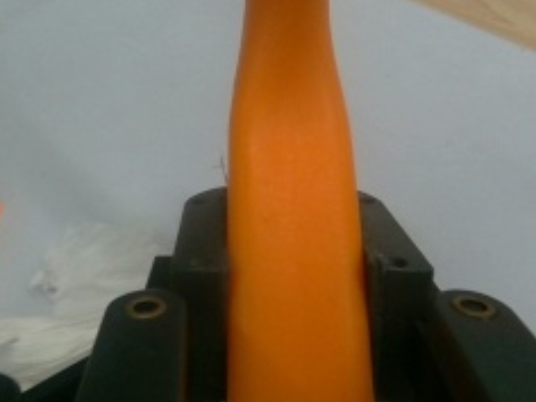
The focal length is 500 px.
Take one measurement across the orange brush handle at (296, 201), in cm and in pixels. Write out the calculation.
Physical size ≈ 2.1 cm
Opposite edges: (231, 204), (356, 200)
Apparent size = √((356 - 231)² + (204 - 200)²) = 125 px
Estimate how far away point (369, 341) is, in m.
0.077
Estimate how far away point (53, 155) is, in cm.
22.4
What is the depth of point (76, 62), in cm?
26.6
